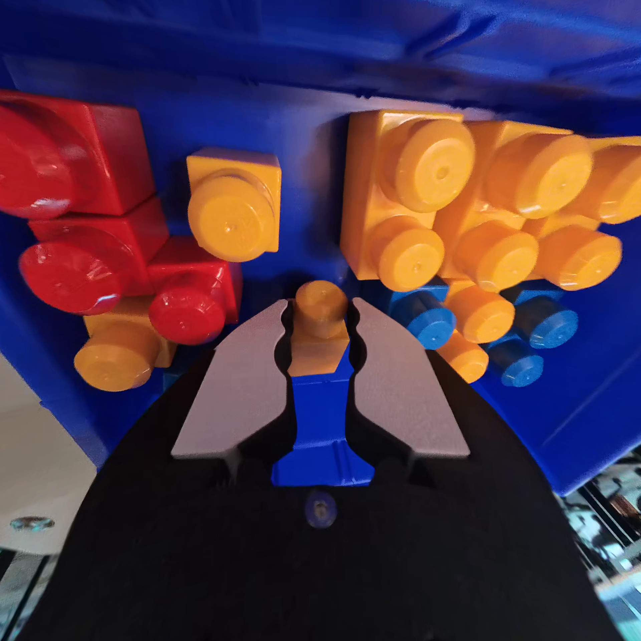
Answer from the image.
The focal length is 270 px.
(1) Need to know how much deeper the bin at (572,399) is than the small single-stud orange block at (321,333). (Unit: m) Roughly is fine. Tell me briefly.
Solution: About 0.03 meters.
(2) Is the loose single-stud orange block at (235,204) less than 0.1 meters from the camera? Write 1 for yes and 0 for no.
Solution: 1
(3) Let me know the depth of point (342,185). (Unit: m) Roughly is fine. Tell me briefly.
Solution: Its depth is about 0.14 meters.
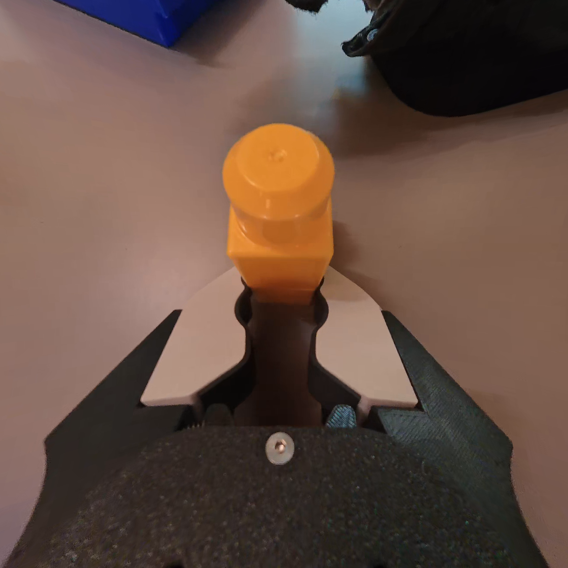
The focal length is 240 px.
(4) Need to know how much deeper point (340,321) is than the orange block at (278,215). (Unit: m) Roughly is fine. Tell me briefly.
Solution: About 0.03 meters.
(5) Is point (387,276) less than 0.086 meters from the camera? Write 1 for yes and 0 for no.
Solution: 0
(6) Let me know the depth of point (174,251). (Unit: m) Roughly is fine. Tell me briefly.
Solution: Its depth is about 0.16 meters.
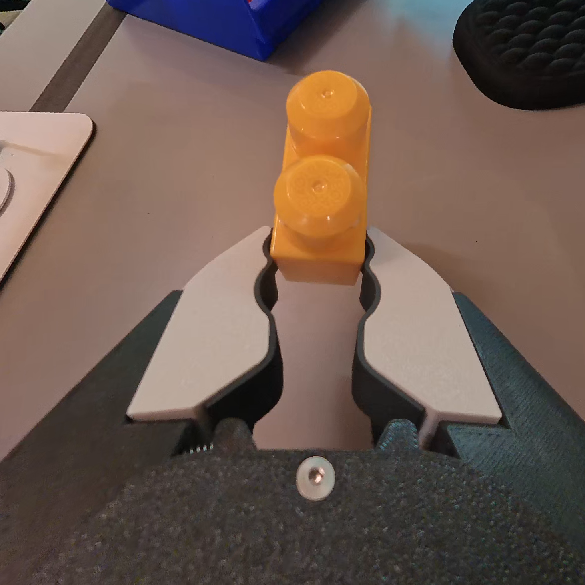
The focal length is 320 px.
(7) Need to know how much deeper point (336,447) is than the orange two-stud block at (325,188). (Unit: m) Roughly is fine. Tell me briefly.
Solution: About 0.09 meters.
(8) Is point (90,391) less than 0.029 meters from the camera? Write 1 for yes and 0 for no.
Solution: 0
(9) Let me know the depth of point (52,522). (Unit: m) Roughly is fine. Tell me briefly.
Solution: Its depth is about 0.05 meters.
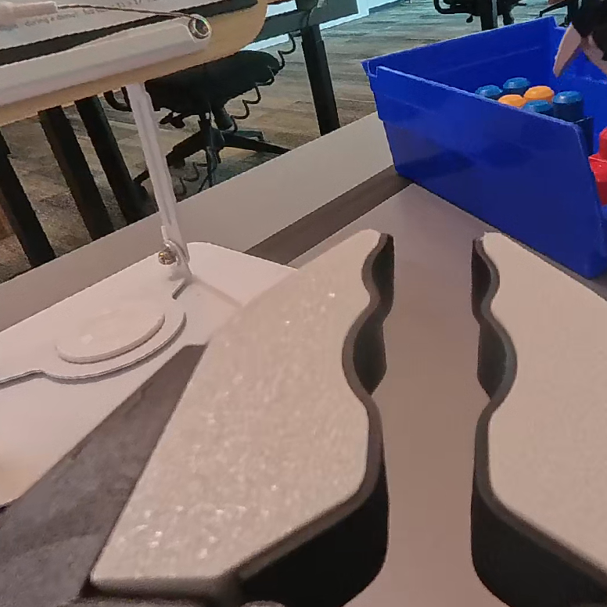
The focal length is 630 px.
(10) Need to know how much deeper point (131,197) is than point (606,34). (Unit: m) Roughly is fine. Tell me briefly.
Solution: About 1.25 meters.
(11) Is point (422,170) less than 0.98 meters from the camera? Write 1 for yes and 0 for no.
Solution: 1
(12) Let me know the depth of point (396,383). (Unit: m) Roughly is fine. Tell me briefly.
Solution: Its depth is about 0.33 meters.
